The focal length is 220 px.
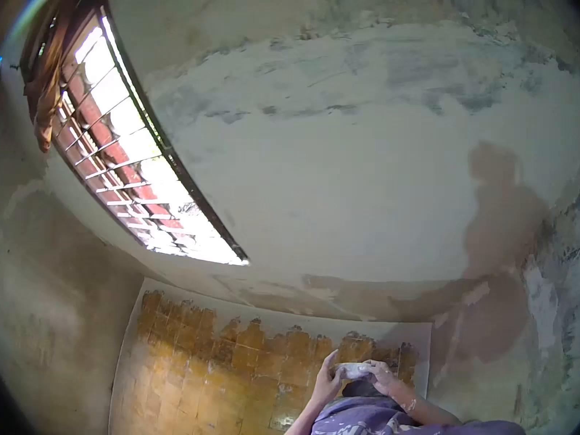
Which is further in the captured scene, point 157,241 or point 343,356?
point 343,356

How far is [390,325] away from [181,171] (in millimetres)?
1654

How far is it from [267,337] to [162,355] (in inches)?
41.09

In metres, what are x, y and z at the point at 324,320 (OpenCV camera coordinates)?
(0.248, 0.781, 1.539)

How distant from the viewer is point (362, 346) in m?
1.324

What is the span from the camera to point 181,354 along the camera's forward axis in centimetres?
146.5

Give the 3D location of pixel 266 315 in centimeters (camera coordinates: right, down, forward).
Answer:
(-19.3, 76.5, 163.2)

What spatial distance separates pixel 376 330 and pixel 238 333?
107.2cm

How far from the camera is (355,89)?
0.941 ft

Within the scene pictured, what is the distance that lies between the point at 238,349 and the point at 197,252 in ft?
3.187

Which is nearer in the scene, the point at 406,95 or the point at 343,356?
the point at 406,95

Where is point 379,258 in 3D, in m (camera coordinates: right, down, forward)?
(0.287, 0.131, 0.669)

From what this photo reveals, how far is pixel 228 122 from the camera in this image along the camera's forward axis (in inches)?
15.32

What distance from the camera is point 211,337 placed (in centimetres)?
159.5

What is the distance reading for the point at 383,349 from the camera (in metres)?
1.263

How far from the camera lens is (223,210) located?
64.1 centimetres

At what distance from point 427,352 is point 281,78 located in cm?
176.7

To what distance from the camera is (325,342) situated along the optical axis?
138.8 cm

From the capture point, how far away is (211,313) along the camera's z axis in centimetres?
171.1

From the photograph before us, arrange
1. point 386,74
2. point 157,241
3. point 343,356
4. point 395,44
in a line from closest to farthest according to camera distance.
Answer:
point 395,44 → point 386,74 → point 157,241 → point 343,356

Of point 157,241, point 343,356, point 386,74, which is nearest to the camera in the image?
point 386,74

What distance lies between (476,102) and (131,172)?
1049 mm
